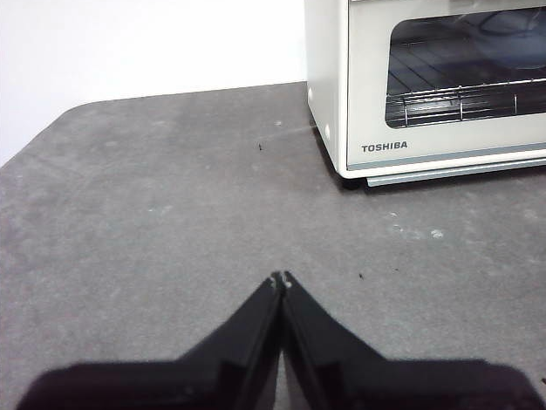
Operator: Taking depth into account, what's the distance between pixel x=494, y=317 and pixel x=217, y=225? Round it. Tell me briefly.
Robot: Approximately 9 inches.
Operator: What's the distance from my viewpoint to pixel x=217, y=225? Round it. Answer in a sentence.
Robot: It's roughly 15 inches from the lens.
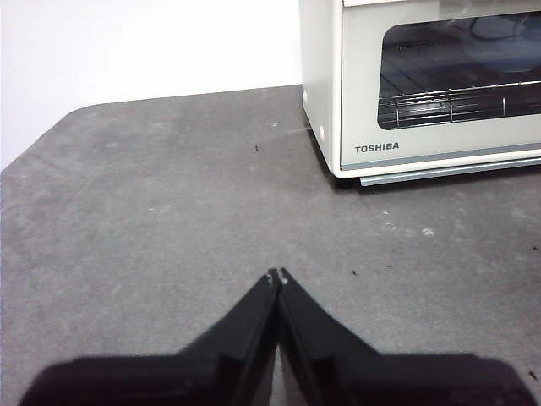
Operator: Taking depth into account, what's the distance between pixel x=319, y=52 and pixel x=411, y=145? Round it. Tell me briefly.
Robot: Approximately 5 inches.
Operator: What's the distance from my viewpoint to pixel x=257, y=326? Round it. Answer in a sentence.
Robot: It's roughly 3 inches from the lens.
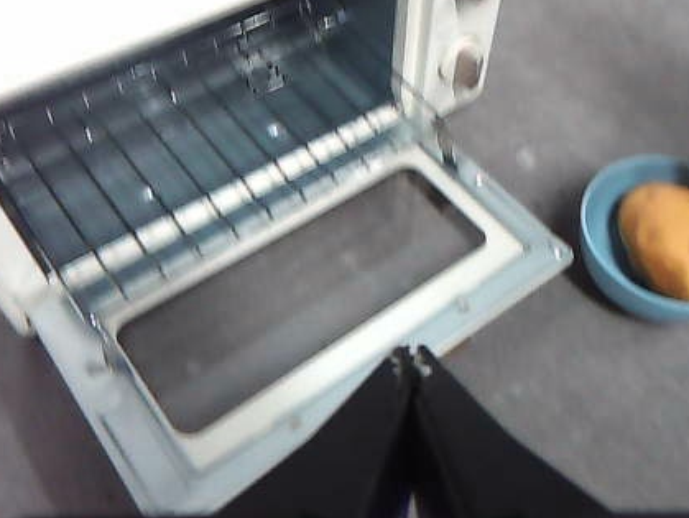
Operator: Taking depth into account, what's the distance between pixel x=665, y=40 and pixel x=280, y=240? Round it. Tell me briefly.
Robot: Approximately 16 inches.
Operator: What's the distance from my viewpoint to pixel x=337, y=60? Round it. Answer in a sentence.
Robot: It's roughly 23 inches from the lens.
